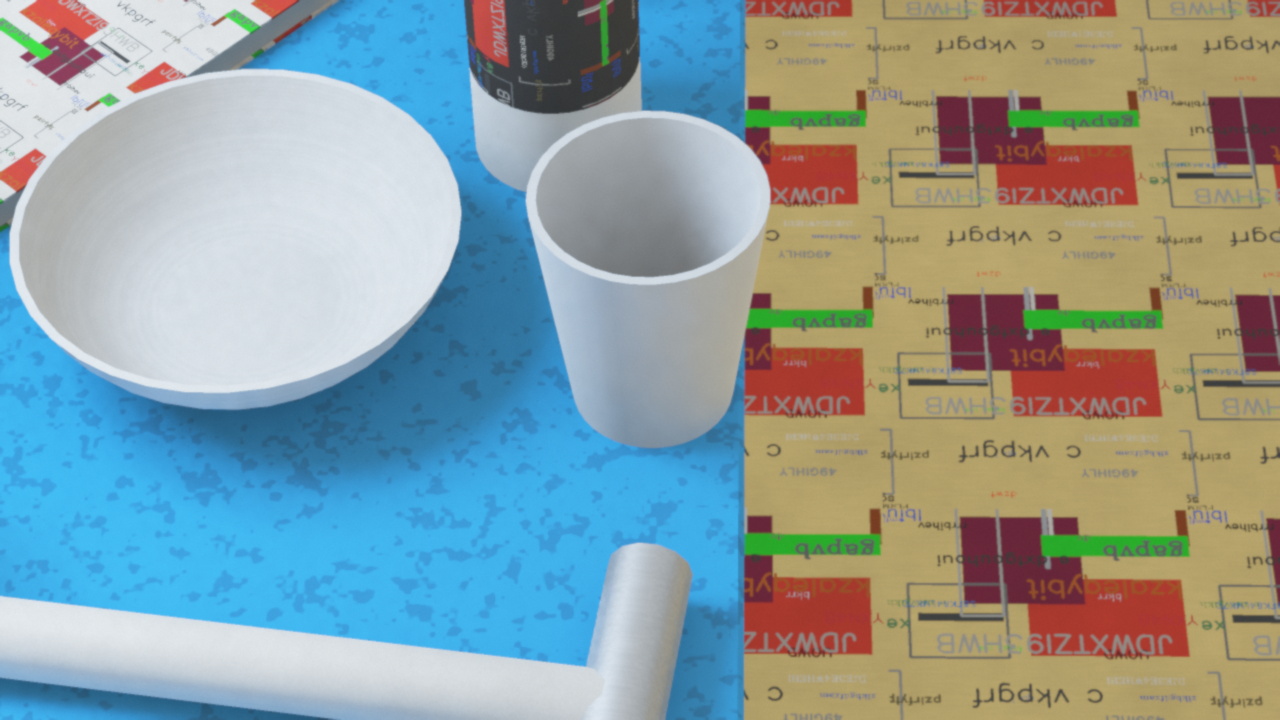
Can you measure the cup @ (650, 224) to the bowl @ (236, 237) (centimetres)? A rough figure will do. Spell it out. sixteen centimetres
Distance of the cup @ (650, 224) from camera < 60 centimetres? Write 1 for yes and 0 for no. 0
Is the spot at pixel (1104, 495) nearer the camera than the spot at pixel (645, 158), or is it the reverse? the spot at pixel (645, 158)
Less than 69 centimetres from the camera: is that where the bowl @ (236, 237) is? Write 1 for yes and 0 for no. 0
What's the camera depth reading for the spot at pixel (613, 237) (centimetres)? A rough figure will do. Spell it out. one hundred five centimetres
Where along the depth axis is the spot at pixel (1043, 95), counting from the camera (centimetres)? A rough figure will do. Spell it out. two hundred four centimetres
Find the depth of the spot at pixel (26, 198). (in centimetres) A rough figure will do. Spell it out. one hundred seven centimetres
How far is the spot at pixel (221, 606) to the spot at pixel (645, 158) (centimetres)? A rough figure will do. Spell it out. twenty centimetres
